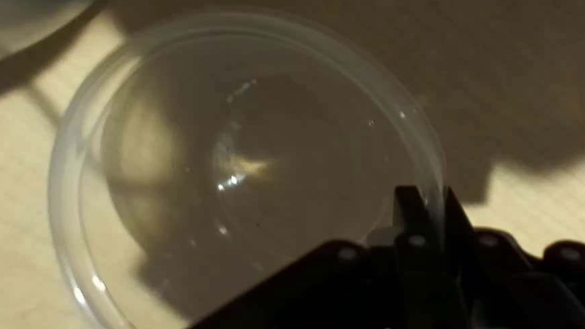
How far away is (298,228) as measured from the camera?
0.791ft

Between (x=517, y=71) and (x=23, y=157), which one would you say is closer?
(x=517, y=71)

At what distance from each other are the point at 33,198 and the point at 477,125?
0.225 m

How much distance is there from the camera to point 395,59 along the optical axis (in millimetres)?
222

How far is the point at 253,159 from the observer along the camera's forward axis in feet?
0.754

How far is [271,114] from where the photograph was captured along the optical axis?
0.722ft

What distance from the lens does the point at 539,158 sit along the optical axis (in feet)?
0.760

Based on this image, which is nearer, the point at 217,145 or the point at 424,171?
the point at 424,171

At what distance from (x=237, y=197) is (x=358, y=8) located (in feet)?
0.336

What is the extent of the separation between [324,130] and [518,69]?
0.302 feet

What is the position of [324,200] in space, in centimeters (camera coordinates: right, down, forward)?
(1.5, 1.7, 23.4)

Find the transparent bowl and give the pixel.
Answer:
[261,142]

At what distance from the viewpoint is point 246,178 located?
0.233 metres

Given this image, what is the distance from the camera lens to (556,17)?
0.681 feet

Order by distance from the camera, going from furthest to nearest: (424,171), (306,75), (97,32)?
(97,32) → (306,75) → (424,171)

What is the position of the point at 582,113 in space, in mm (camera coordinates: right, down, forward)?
(135, -24, 222)

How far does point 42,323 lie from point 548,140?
0.958 ft

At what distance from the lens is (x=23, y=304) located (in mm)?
293
